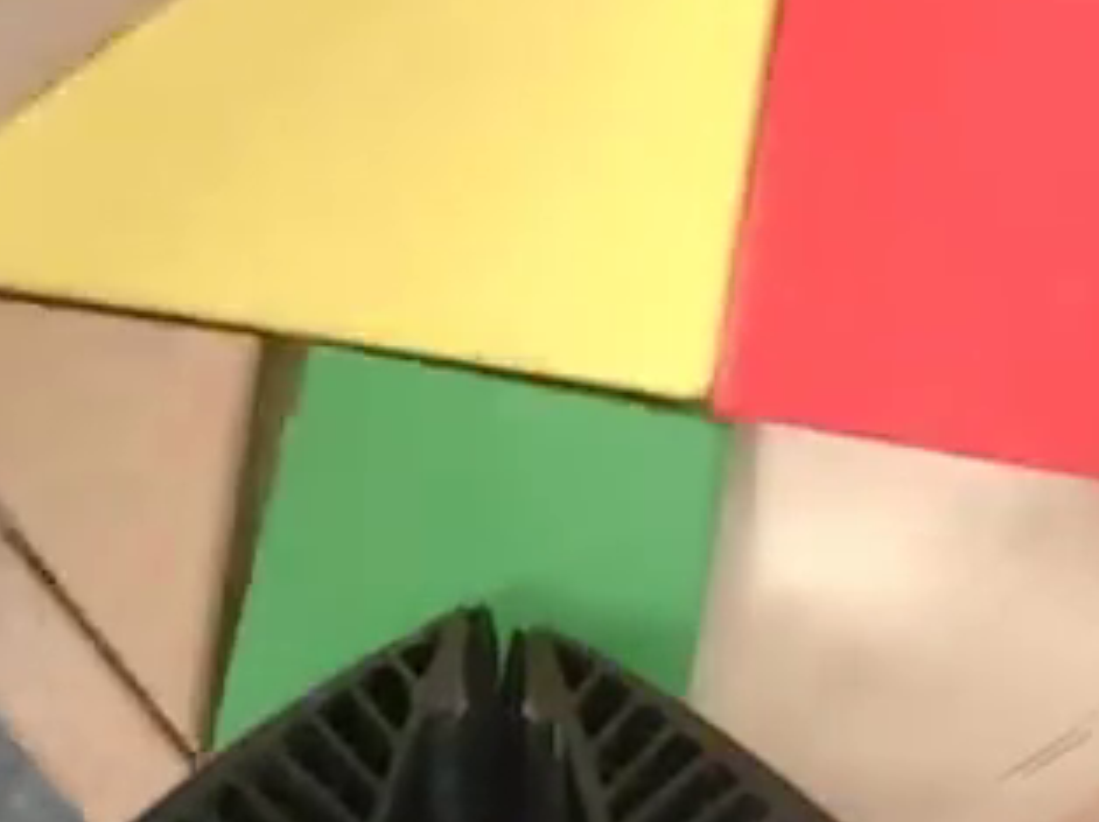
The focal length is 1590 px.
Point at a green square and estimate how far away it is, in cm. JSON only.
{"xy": [435, 487], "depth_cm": 13.1}
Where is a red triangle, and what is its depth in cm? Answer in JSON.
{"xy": [1034, 250], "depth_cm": 13.2}
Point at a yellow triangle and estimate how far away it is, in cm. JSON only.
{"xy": [442, 120], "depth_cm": 12.7}
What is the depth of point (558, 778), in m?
0.12
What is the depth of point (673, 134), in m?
0.13
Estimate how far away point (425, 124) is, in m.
0.13
